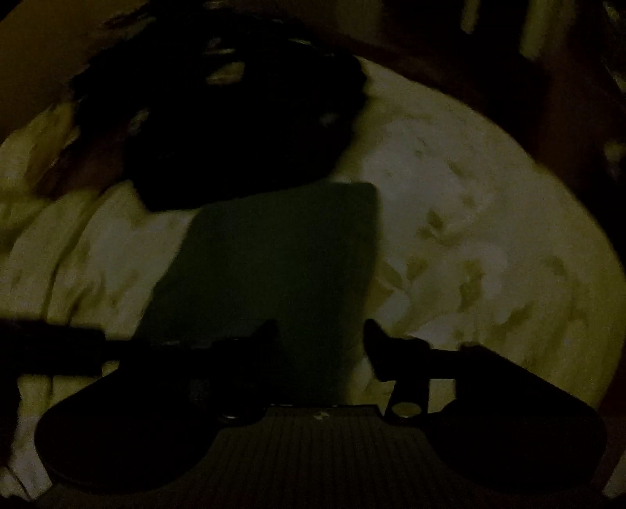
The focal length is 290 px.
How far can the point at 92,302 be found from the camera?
30.6cm

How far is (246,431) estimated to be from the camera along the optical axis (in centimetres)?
5.3

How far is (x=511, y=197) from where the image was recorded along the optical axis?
0.26 meters

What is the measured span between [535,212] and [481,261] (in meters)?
0.10

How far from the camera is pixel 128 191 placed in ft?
1.34

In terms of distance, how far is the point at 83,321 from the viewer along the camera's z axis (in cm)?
29.0

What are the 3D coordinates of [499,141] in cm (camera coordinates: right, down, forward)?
(25.7, -17.0, 33.1)

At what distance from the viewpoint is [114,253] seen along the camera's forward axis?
0.35m

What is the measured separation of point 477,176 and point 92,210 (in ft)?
1.93

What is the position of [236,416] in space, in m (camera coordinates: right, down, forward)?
(-0.018, 0.035, 0.057)

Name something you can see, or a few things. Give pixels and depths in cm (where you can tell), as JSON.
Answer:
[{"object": "pale floral bedspread", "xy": [489, 242], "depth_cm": 23.6}, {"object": "dark green garment", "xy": [273, 267]}]

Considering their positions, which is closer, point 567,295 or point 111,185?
point 567,295

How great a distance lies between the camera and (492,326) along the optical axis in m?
0.19

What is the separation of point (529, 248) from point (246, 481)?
0.28 metres

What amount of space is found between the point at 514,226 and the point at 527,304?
0.09m

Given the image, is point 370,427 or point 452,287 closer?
point 370,427

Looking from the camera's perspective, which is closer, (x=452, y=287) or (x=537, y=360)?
(x=537, y=360)

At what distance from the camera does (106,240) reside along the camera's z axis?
36.0cm
